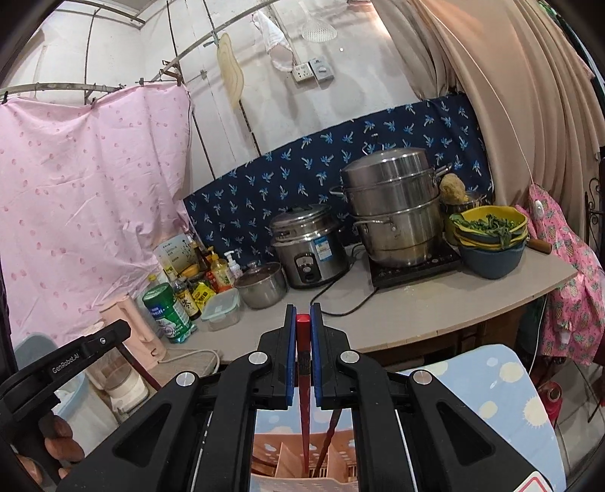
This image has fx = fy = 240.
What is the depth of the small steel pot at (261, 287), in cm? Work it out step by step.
Actual size ≈ 17.2 cm
Opposite edges: (239, 293), (285, 279)
Size in the image = sqrt((285 - 239)^2 + (293 - 279)^2) = 48 px
Distance from the camera = focal length * actual size / size in the image = 240 * 17.2 / 48 = 86.0 cm
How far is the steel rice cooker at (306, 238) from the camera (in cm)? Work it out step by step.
Actual size ≈ 28.1 cm
Opposite edges: (295, 207), (322, 283)
Size in the image = sqrt((322 - 295)^2 + (283 - 207)^2) = 81 px
Distance from the camera = focal length * actual size / size in the image = 240 * 28.1 / 81 = 83.3 cm
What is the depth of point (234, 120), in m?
1.012
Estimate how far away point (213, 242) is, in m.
1.176
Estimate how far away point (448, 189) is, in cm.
63.7
